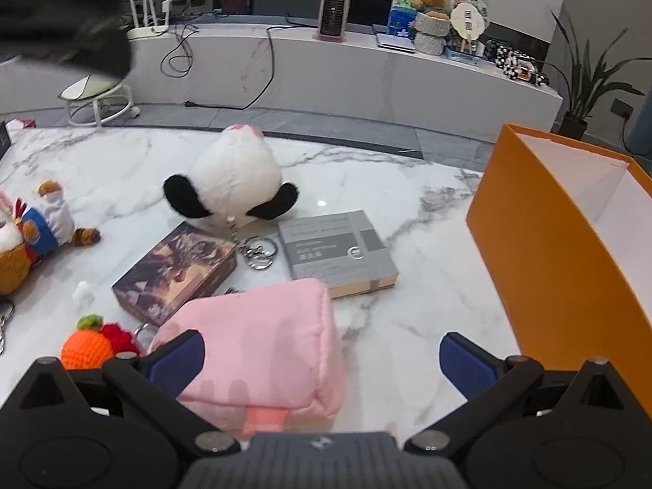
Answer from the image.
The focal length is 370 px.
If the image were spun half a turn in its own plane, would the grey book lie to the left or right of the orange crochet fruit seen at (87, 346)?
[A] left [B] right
A
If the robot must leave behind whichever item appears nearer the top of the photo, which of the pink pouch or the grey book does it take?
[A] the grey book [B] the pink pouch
B
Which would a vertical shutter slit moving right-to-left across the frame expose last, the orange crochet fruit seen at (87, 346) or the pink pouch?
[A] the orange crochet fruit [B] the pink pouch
A
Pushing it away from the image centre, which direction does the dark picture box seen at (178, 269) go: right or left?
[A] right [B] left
B
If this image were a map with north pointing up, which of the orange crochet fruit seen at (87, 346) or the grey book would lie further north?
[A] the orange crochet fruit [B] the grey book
B
